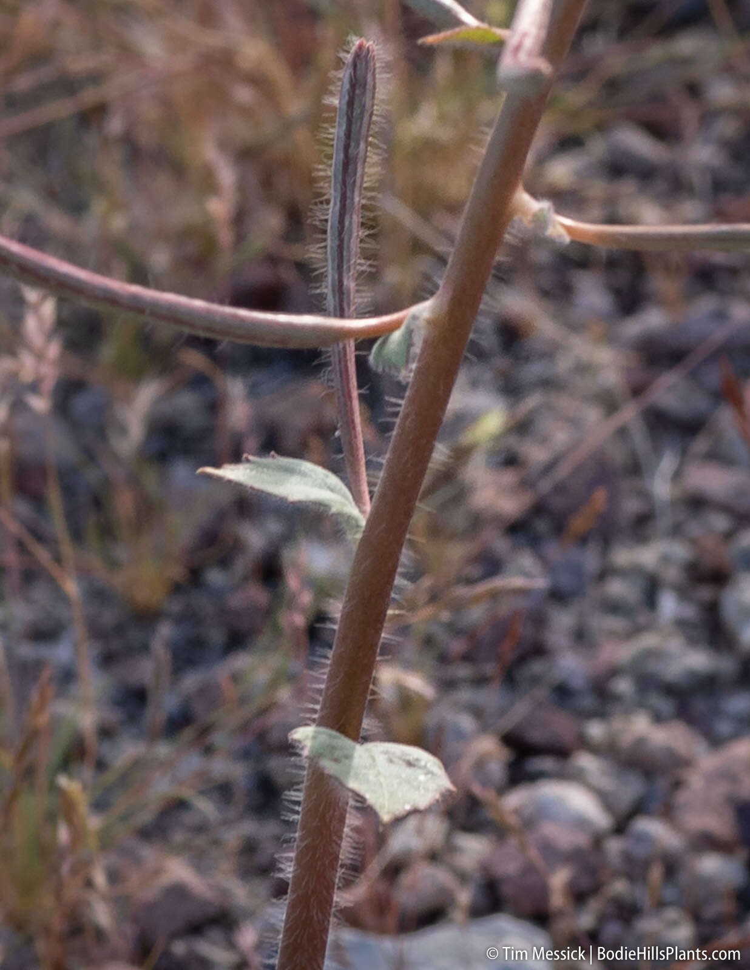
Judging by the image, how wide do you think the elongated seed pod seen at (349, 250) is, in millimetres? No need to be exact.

2 mm.

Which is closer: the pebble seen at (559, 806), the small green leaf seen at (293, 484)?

The small green leaf.

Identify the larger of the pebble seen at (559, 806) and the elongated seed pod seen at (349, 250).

The elongated seed pod.

